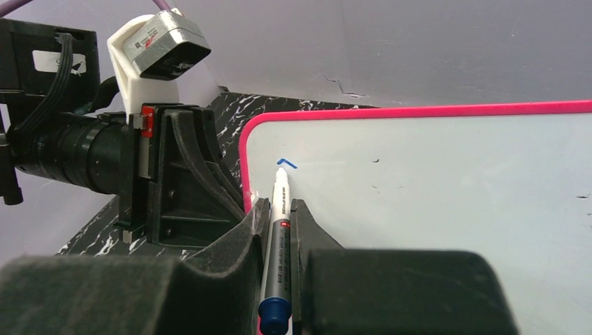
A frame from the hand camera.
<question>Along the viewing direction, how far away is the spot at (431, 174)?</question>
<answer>17.2 centimeters.</answer>
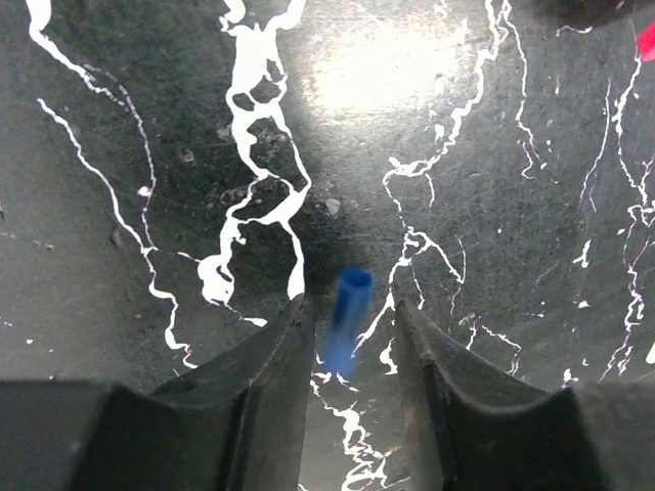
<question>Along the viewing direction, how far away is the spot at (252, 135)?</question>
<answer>12.8 centimeters.</answer>
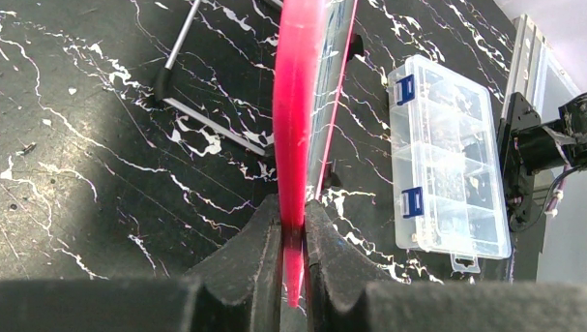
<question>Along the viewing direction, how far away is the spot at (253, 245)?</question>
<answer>9.6 centimeters.</answer>
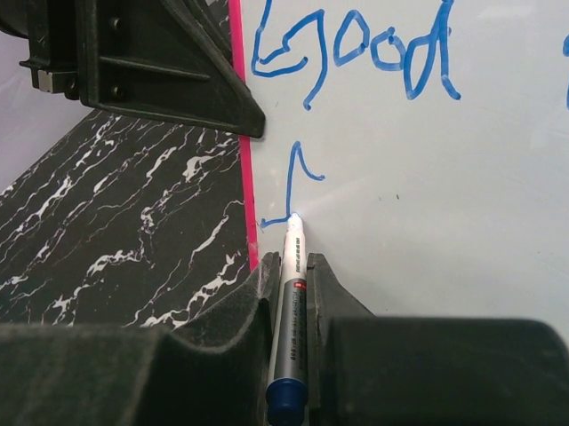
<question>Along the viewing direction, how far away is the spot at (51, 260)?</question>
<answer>45.0 centimeters.</answer>
